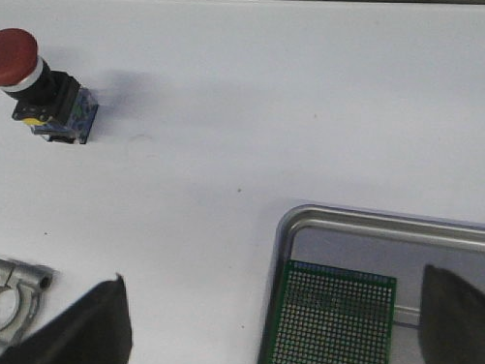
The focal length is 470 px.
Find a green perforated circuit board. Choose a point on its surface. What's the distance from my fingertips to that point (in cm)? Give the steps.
Where the fingertips would meet: pixel (274, 309), depth: about 11.7 cm
Green perforated circuit board: pixel (331, 341), depth: about 24.4 cm
Ahead = object depth - fingertip depth = 24.4 - 11.7 = 12.7 cm
Right of the fingertips: about 3.0 cm
Down from the fingertips: about 5.1 cm
Distance = sqrt(ahead^2 + right^2 + down^2) = sqrt(12.7^2 + 3.0^2 + 5.1^2) = 14.0 cm
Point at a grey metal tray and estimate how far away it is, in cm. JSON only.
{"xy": [423, 233], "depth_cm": 25.9}
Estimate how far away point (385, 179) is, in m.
0.278
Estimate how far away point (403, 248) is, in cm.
25.9
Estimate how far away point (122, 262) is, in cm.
28.4
